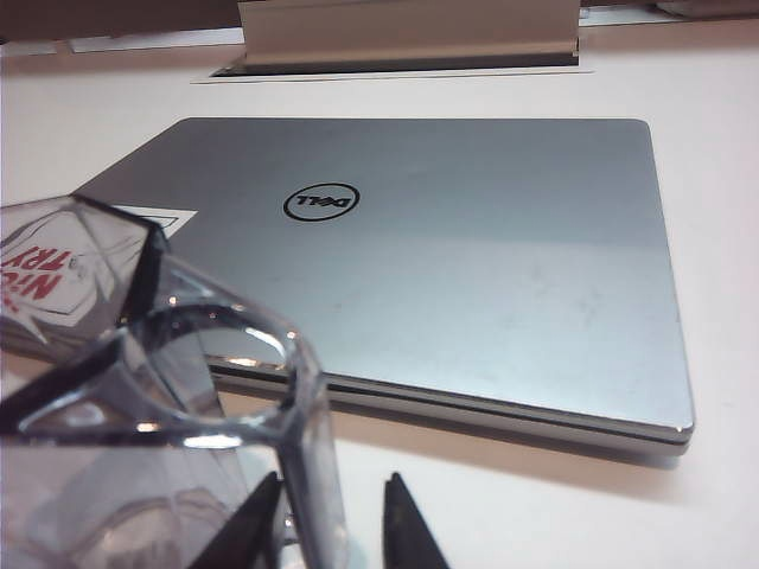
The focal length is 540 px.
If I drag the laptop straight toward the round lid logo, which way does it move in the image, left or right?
left
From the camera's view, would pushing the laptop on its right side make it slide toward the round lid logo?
yes
